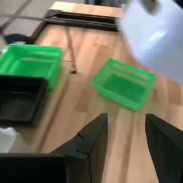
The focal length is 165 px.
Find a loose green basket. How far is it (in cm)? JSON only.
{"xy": [123, 83], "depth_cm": 51.4}
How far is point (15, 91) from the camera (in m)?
0.471
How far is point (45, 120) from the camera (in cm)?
42.1
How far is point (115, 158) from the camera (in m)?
0.386
